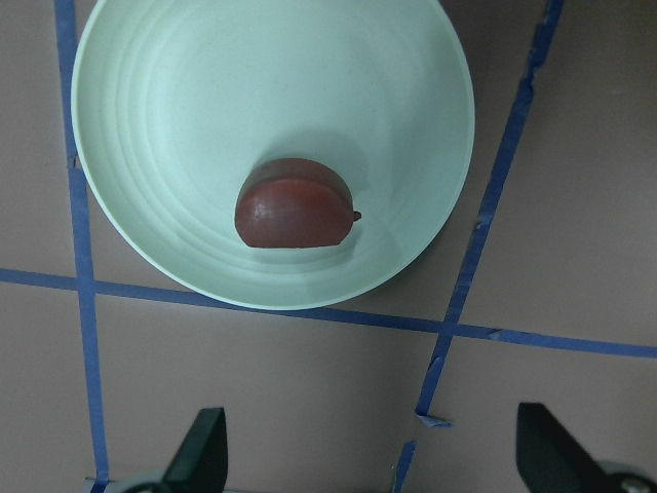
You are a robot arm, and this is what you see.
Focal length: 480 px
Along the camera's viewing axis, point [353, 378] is 34.6 cm out.
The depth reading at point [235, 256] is 28.6 cm.
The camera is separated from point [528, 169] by 27.6 cm.
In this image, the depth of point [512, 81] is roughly 25.3 cm.
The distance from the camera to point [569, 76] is 25.2 cm.
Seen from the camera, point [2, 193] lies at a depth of 27.7 cm.
